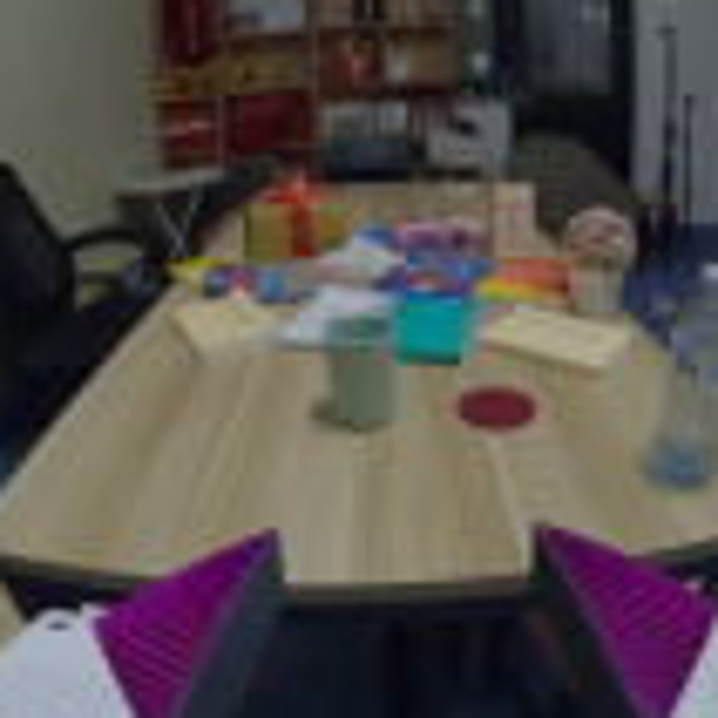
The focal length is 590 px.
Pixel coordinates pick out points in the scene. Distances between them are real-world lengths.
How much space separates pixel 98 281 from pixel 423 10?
96.70 inches

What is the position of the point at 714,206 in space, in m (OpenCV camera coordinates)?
(2.645, -1.104, 3.742)

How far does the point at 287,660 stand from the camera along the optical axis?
1.18m

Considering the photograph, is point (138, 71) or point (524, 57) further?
point (524, 57)

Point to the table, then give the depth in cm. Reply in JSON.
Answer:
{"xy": [260, 491], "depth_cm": 56.8}

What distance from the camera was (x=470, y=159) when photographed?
3.25 m

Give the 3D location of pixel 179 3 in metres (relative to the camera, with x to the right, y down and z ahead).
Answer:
(-1.200, -2.216, 3.147)

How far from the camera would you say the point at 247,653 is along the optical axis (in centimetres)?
12.1

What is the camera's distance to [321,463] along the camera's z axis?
606mm

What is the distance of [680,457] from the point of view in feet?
1.62

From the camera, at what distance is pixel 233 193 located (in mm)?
3271

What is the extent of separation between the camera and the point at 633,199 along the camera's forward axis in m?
3.00

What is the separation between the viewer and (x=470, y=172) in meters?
3.42

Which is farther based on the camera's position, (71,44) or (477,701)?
(71,44)

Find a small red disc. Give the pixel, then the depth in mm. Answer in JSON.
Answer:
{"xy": [497, 409], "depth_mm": 678}

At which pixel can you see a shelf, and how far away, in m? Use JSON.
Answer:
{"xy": [308, 50], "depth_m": 3.302}

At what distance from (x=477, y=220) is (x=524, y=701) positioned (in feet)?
3.97

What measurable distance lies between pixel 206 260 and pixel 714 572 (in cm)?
114.7

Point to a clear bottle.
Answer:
(694,396)

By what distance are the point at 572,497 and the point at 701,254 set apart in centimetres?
372.4

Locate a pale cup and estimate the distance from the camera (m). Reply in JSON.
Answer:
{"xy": [362, 369], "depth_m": 0.623}

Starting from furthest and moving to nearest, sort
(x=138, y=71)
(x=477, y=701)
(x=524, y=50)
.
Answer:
(x=524, y=50) > (x=138, y=71) > (x=477, y=701)
